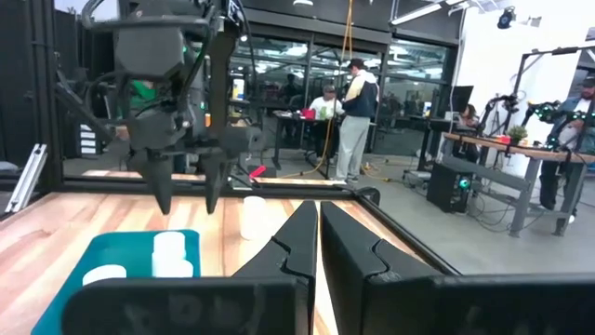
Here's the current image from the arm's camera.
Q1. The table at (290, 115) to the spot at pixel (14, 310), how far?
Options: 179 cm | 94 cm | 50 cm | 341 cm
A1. 341 cm

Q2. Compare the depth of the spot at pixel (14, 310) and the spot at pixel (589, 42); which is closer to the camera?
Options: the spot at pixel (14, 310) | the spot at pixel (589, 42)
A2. the spot at pixel (14, 310)

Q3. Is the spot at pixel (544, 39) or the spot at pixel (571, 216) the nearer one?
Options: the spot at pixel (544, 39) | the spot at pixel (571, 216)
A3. the spot at pixel (571, 216)

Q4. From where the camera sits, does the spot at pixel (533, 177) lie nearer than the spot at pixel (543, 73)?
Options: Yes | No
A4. Yes

